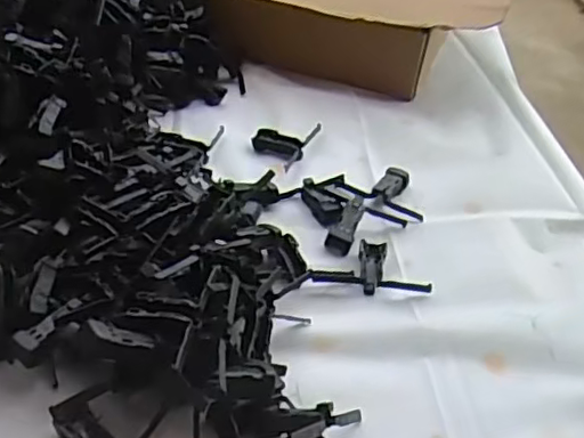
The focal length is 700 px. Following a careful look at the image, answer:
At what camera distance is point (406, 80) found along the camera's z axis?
73.2 centimetres

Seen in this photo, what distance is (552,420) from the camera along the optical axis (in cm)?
43.9

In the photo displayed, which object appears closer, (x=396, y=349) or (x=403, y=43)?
(x=396, y=349)

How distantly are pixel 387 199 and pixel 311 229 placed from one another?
7.5 centimetres

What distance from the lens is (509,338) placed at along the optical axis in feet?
1.584

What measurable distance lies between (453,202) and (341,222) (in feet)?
0.379

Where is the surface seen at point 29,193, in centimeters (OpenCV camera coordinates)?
(-19.6, -1.9, 51.8)

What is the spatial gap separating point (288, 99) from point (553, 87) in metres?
1.567

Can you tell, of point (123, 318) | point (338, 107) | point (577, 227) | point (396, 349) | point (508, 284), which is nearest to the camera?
point (123, 318)

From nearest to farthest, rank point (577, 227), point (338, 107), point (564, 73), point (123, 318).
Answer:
1. point (123, 318)
2. point (577, 227)
3. point (338, 107)
4. point (564, 73)

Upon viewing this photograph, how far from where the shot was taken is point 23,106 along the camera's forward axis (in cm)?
53.7

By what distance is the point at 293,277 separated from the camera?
0.507m

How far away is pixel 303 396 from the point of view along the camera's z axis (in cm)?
43.5

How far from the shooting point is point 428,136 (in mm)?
683

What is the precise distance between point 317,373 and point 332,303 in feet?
0.204

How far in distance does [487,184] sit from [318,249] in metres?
0.175

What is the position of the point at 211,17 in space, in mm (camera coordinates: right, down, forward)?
(-86, -215, 747)

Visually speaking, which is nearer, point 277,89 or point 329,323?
point 329,323

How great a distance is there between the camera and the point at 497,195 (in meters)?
0.606

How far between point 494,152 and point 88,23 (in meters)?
0.383

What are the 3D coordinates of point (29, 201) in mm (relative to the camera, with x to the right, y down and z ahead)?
(-195, -13, 514)

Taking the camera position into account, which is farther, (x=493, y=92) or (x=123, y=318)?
(x=493, y=92)

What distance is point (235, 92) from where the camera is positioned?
2.391ft
